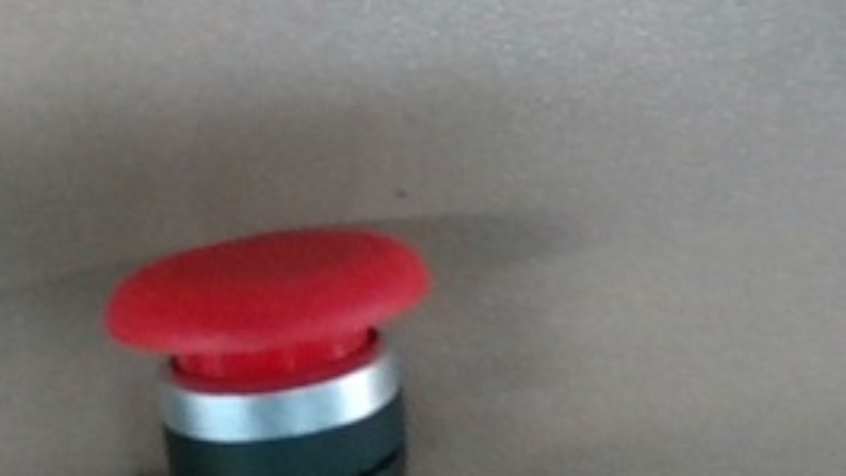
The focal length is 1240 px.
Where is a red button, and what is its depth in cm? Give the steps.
Position in the image: (266, 298)
Edge pixels: (111, 333), (427, 288)
Size in the image = √((427 − 111)² + (333 − 288)²) = 319 px
Real size ≈ 4.1 cm
Depth = focal length × real size ÷ size in the image = 1240 × 4.1 ÷ 319 = 15.9 cm
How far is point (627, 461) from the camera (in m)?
0.173
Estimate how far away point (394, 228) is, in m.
0.170
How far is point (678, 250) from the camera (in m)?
0.170
